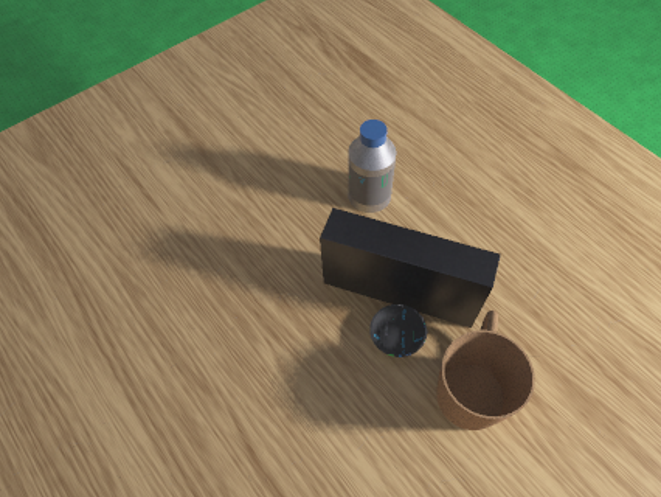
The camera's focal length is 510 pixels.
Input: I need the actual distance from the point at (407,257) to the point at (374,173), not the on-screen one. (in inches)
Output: 5.2
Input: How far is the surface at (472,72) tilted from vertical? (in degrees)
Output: 90
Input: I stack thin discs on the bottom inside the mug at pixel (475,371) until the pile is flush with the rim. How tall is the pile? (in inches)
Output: 3.0
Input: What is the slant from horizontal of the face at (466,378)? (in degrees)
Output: 0
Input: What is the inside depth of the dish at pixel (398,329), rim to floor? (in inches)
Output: 0.6
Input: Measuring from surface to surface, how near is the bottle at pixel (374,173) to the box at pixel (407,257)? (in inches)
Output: 2.9
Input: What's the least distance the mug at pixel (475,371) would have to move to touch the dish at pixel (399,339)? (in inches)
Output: 1.3
